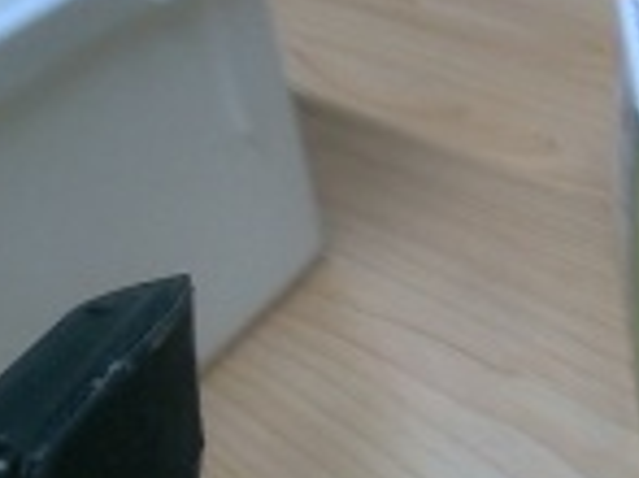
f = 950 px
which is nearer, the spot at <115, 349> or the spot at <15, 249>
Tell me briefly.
Closer: the spot at <115, 349>

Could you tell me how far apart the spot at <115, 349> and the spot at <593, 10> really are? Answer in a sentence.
My estimate is 362 mm.

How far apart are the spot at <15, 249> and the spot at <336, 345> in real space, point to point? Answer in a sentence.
I get 103 mm.

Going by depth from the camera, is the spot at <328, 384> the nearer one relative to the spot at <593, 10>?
Yep

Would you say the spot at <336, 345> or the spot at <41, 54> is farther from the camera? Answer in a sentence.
The spot at <336, 345>, it's more distant.

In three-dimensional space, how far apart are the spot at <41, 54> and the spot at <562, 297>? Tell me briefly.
Just about 163 mm.

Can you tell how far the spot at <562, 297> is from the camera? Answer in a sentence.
The depth is 285 mm.

